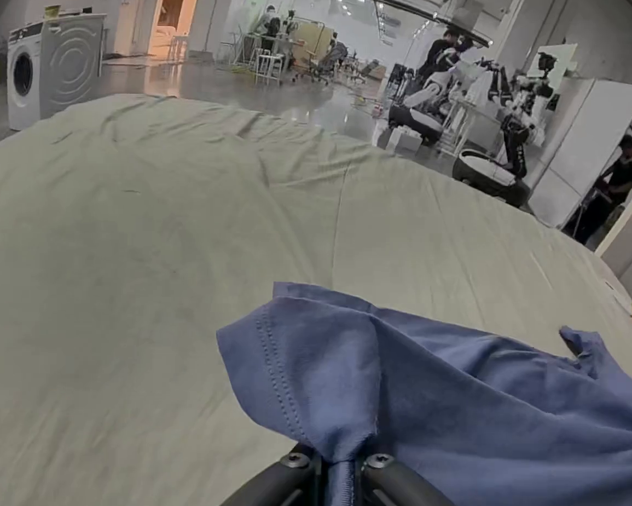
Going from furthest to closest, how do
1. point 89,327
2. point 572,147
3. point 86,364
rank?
point 572,147 → point 89,327 → point 86,364

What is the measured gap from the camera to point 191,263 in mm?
317

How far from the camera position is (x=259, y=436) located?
19.4 centimetres

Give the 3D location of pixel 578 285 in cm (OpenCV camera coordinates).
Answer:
(67.0, 5.3, 60.8)

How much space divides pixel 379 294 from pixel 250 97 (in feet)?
12.700

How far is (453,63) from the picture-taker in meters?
3.165

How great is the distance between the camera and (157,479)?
0.151m

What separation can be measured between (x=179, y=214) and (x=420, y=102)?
12.855 ft

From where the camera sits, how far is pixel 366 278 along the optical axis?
0.370 metres

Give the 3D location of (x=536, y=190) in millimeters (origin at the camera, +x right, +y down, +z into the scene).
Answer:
(2417, -792, 2884)

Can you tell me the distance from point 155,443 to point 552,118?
439.2cm

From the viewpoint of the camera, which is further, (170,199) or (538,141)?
(538,141)

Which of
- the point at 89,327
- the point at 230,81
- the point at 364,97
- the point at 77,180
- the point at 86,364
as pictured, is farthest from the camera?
the point at 364,97

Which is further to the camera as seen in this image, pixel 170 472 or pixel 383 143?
pixel 383 143

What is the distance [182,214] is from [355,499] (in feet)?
1.245

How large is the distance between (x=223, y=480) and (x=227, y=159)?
51.2cm

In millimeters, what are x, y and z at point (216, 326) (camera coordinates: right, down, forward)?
(-89, 63, 263)

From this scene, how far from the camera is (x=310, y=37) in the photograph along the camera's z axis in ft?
18.556

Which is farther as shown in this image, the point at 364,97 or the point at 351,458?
the point at 364,97

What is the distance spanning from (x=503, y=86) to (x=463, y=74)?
1.404 m

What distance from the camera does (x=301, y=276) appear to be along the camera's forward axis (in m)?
0.342

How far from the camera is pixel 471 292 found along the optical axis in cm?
41.6

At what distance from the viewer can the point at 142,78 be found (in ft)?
12.155
